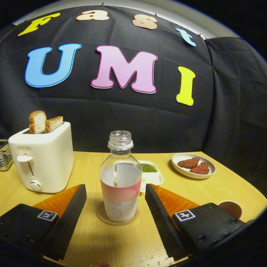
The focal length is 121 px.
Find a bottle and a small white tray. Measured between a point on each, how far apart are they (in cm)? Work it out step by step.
Bottle: at (120, 178), depth ≈ 13.4 cm
Small white tray: at (154, 178), depth ≈ 33.3 cm
Gap in the image plane ≈ 13.3 cm
Depth gap = 33.3 - 13.4 = 19.9 cm
Distance = √(gap in the image plane² + depth gap²) = √(13.3² + 19.9²) = 23.9 cm
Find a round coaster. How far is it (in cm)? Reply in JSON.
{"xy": [103, 217], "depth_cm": 18.6}
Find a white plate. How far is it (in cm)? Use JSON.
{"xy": [193, 166], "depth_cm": 40.0}
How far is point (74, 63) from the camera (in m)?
0.451
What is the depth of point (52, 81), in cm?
45.4
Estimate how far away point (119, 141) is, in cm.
13.4
